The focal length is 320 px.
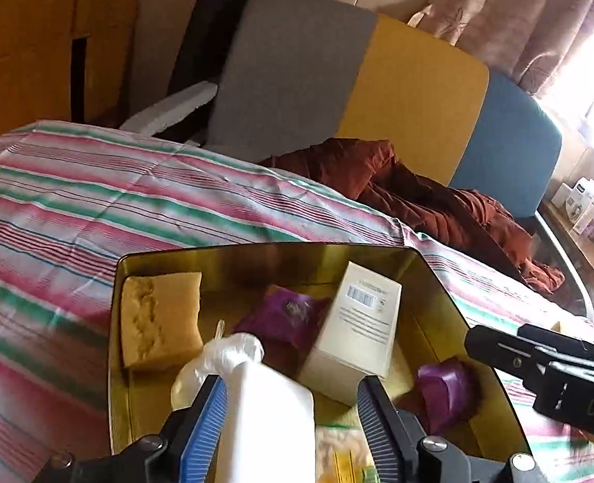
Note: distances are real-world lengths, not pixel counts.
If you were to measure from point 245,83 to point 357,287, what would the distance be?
2.666ft

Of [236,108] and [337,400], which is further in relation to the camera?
[236,108]

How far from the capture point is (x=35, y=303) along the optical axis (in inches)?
8.01

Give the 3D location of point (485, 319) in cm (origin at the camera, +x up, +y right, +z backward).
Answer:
(-9.0, 24.4, -34.6)

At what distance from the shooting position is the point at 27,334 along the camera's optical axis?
181 millimetres

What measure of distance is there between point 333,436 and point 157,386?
0.12 m

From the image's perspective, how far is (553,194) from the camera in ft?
3.66

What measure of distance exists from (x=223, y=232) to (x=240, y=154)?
62.8cm

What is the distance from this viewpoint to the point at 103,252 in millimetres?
267

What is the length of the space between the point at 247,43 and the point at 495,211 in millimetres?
783

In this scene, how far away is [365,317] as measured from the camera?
218mm

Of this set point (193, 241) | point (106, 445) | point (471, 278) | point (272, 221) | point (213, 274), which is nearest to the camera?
point (106, 445)

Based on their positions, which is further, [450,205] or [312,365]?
[450,205]

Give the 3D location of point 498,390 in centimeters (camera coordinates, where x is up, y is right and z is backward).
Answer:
(-11.3, 16.7, -19.9)

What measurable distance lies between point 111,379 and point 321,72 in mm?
887

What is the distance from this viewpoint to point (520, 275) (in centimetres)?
49.5

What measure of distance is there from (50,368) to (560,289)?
0.95 meters

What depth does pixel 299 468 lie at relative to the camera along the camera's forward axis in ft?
0.45

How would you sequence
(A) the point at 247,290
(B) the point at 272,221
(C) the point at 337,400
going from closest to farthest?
(C) the point at 337,400
(A) the point at 247,290
(B) the point at 272,221

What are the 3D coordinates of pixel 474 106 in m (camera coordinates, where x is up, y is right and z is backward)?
(0.431, 0.525, -0.787)

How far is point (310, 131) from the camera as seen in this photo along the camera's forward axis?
2.915 ft

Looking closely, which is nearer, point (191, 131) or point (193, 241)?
point (193, 241)

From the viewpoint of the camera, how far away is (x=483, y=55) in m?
0.83
